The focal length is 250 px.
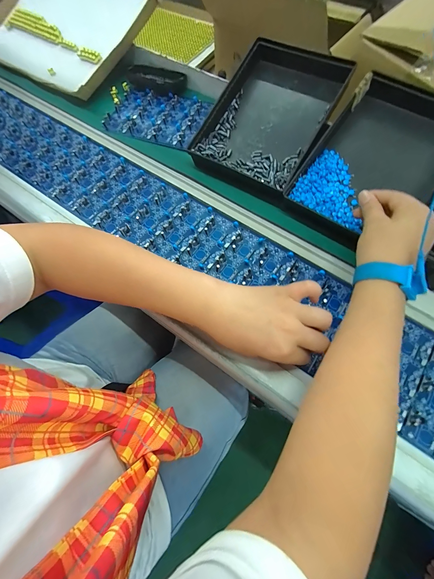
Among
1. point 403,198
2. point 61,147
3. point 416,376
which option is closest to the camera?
point 403,198

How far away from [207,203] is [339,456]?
14.17 inches

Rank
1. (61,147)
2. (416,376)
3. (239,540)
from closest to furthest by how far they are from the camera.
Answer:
(239,540)
(416,376)
(61,147)

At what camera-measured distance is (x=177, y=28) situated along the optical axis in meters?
0.710

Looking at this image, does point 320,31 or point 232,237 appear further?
point 320,31

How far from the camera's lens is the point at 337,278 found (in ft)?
1.128

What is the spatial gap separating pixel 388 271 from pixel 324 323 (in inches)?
3.08

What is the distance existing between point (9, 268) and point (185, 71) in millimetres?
484

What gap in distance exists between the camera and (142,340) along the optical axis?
0.506 m

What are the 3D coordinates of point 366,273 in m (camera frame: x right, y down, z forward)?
(0.149, -0.016, 0.250)

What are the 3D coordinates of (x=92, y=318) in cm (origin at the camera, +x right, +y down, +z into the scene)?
(-25.6, 5.9, 51.4)

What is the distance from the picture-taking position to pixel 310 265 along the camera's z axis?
358mm

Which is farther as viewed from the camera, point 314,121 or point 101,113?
point 101,113

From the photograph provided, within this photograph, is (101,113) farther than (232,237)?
Yes

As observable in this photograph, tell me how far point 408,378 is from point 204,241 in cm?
31.4

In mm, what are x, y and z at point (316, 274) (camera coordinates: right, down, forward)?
(140, -22, 353)

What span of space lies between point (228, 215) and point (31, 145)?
0.390 m

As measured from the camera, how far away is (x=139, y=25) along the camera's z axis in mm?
475

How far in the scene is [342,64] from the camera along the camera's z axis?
0.368 m

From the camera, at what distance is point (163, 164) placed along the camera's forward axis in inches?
16.94

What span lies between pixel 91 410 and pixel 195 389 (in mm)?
192

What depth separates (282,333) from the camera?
24.1 centimetres

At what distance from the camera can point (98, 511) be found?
228mm
